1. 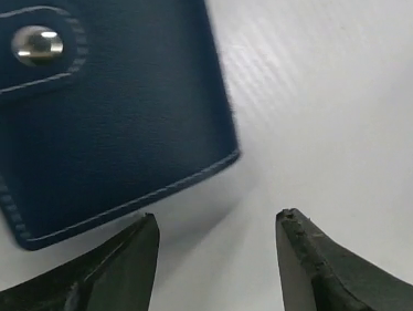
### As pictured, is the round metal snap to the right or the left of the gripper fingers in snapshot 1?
Left

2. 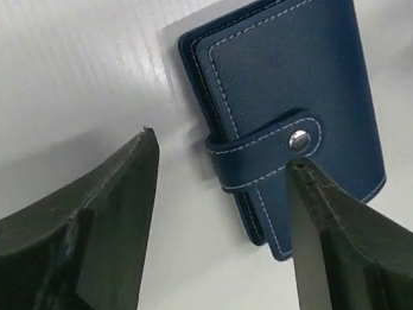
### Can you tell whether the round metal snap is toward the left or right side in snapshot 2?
Right

